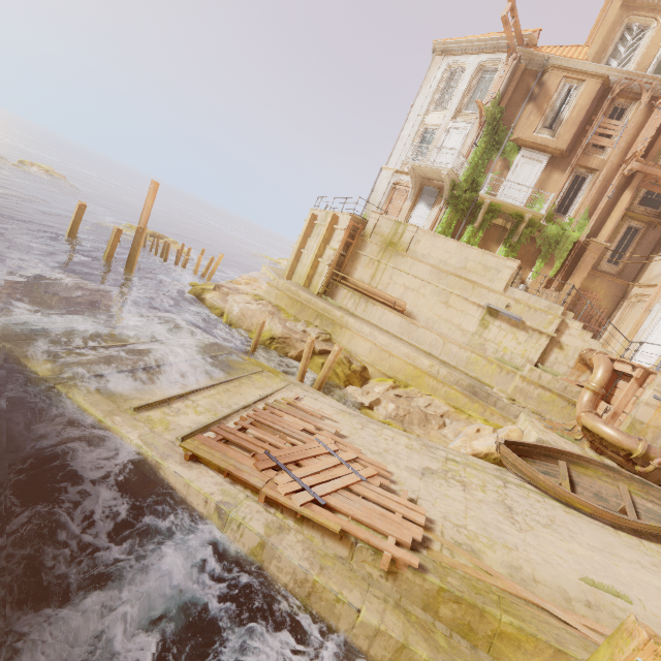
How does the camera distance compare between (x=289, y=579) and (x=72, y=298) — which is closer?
(x=289, y=579)

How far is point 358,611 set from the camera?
5.25 meters

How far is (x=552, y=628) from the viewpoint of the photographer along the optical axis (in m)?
5.31

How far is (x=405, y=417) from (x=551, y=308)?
8.14 meters

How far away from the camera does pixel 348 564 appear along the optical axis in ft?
19.8

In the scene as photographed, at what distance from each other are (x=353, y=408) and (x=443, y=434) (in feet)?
12.1

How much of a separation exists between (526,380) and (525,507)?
6.83 metres

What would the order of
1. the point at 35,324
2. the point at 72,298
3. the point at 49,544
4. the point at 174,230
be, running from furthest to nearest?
the point at 174,230
the point at 72,298
the point at 35,324
the point at 49,544

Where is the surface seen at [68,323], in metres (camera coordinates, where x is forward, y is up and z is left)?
(11.00, 0.22, 8.71)

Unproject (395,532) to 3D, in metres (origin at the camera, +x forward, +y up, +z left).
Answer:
(6.25, -3.82, -1.22)

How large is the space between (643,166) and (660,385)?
44.5 ft

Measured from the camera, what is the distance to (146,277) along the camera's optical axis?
869 inches

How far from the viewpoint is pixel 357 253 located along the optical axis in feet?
62.7

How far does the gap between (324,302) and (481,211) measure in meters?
11.0

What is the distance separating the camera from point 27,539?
537 centimetres

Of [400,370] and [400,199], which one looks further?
[400,199]

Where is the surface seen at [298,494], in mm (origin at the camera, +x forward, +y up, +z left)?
(6523, -3231, 622)

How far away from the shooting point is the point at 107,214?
3881 cm

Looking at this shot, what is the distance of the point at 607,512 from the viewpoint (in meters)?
8.60

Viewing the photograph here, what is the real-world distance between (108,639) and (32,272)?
1606 centimetres

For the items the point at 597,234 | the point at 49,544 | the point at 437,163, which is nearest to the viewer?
the point at 49,544

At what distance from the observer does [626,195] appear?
17875 millimetres

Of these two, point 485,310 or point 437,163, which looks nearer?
point 485,310
